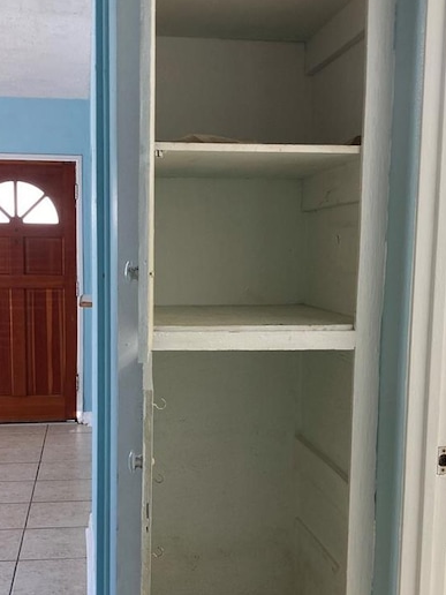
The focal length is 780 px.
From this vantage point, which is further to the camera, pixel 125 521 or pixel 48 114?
pixel 48 114

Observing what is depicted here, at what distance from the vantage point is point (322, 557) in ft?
6.54

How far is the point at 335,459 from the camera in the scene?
6.23 feet

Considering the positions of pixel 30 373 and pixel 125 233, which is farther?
pixel 30 373

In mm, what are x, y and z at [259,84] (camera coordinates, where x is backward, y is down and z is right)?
(-2109, -550, 95)

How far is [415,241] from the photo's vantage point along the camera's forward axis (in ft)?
5.09

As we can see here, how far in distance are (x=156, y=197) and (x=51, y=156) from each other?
3.76 m

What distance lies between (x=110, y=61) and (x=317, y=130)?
0.57 meters

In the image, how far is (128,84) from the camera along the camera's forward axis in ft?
5.28

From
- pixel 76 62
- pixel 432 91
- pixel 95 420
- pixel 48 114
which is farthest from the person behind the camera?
pixel 48 114

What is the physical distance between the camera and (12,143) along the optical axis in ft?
18.3

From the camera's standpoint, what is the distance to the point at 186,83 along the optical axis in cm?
206

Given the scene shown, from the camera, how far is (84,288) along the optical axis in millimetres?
5712

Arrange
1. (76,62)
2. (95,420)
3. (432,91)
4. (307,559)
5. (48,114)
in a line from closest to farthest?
(432,91), (307,559), (95,420), (76,62), (48,114)

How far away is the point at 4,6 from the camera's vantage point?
11.5 feet

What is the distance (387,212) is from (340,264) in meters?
0.26

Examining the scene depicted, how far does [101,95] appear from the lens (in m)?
2.09

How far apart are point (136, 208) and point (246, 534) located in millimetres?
1075

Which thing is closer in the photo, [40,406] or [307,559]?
[307,559]

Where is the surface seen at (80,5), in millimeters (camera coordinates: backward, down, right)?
(-3493, -1254, -619)

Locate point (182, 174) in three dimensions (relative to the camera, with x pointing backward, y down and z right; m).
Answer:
(-2.04, -0.31, -0.10)

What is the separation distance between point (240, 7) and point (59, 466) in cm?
348

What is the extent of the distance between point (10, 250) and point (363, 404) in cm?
446
